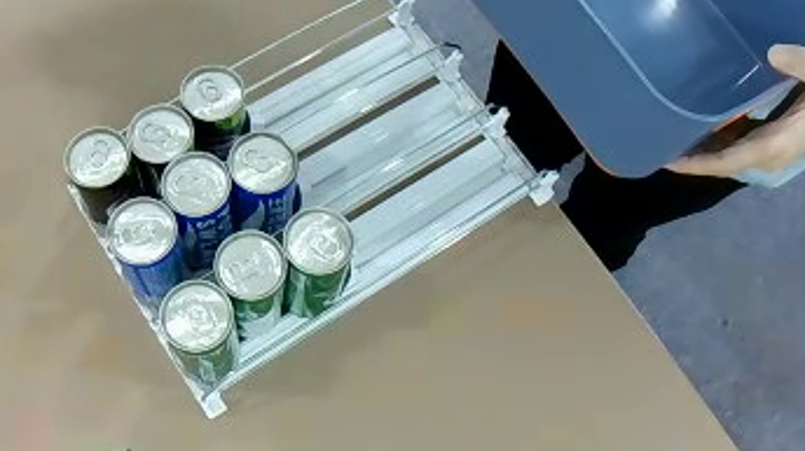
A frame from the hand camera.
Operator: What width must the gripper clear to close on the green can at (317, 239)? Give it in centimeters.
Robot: 4.3 cm.
